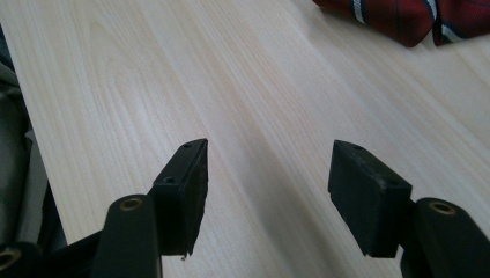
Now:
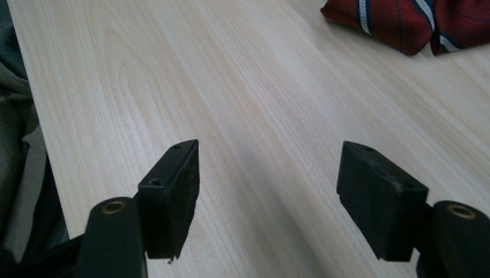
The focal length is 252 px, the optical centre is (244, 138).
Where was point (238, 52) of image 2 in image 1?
[226, 46]
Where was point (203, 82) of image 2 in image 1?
[190, 79]
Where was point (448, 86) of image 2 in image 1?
[449, 80]
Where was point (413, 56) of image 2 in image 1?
[412, 47]
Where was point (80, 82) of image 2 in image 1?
[68, 80]
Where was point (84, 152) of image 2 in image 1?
[75, 152]
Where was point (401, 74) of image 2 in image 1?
[398, 68]
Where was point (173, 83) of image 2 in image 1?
[160, 81]
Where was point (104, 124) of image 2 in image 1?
[93, 124]
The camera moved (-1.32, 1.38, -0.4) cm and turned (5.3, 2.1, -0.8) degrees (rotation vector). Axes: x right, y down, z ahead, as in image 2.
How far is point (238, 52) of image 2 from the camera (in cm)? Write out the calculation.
Same point in image 1: (226, 46)
Lens distortion: small
Corrected for the turn = (226, 46) rotated by (-5.3, -2.1, 0.8) degrees = (218, 71)
Shift in x = 218 − 238 = -20 px
Pixels from centre = 218 − 244 = -26 px
Depth = (focal length × move right − pixels from centre × move ahead) ÷ shift = (252 × (-1.32) − (-26) × (-0.4)) ÷ (-20) = (-332.64 − 10.4) ÷ (-20) = -343.04 ÷ (-20) = 17.2 cm
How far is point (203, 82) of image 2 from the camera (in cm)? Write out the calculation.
Same point in image 1: (190, 79)
Lens distortion: small
Corrected for the turn = (190, 79) rotated by (-5.3, -2.1, 0.8) degrees = (182, 102)
Shift in x = 182 − 203 = -21 px
Pixels from centre = 182 − 244 = -62 px
Depth = (focal length × move right − pixels from centre × move ahead) ÷ shift = (252 × (-1.32) − (-62) × (-0.4)) ÷ (-21) = (-332.64 − 24.8) ÷ (-21) = -357.44 ÷ (-21) = 17.0 cm
